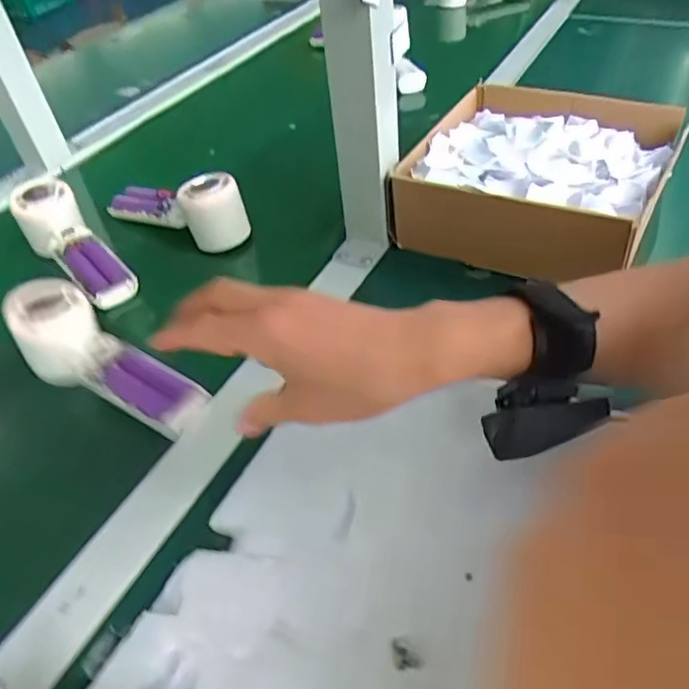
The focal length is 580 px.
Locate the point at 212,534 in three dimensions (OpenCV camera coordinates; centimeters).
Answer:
(-7.9, 11.4, 34.5)

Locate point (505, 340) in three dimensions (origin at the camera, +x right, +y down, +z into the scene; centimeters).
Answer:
(8.2, -0.2, 29.4)

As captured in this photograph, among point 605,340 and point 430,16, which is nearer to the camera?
point 605,340

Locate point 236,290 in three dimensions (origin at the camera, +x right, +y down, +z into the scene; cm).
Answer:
(-5.9, -2.9, 32.5)

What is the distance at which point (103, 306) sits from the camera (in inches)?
20.53

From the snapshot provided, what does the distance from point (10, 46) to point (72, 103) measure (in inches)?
34.07

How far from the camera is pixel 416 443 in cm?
34.3

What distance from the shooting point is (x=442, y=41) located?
1.18m

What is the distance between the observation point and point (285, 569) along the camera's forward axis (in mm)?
322

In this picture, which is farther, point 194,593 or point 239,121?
point 239,121

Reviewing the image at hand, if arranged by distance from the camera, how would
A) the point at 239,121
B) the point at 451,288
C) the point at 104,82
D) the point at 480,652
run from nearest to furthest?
the point at 480,652 → the point at 451,288 → the point at 239,121 → the point at 104,82

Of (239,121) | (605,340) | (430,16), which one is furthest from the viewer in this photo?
(430,16)

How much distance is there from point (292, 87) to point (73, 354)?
62.7 cm

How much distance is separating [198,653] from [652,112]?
578 mm

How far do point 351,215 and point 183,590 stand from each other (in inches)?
13.61

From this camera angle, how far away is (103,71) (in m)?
1.34

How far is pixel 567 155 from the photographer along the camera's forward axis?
496mm

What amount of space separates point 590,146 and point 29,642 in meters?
0.55

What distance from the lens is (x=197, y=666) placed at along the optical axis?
0.29m

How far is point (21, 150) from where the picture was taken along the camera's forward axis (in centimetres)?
71.8

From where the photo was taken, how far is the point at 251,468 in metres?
0.36

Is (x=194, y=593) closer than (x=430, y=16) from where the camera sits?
Yes
